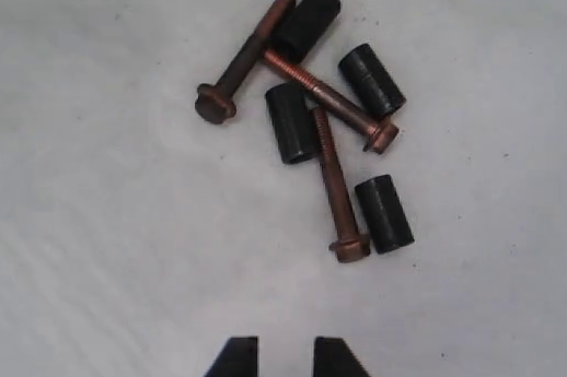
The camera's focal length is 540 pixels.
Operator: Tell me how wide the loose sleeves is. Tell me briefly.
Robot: The estimated width of the loose sleeves is 0.018 m.
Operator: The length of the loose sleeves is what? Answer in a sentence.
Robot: A ruler laid along the loose sleeves would read about 0.035 m.
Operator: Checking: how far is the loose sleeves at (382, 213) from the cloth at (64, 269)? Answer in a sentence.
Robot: Measured in 3D, the distance from the loose sleeves to the cloth is 0.144 m.
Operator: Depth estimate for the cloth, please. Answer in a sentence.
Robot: Along the camera's viewing axis, the cloth is 0.238 m out.
